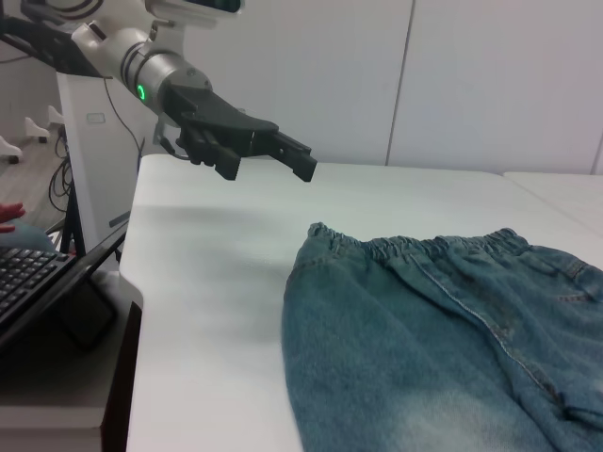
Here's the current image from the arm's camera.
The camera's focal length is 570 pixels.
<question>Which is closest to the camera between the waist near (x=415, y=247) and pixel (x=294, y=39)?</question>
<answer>waist near (x=415, y=247)</answer>
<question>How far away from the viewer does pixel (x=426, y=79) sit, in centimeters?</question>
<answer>91.7</answer>
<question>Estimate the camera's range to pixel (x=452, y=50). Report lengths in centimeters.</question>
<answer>90.4</answer>
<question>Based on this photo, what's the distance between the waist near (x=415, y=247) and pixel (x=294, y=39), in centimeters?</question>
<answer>41.4</answer>
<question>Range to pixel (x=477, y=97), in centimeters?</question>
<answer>94.8</answer>
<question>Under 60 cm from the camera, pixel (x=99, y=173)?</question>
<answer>Nope.</answer>
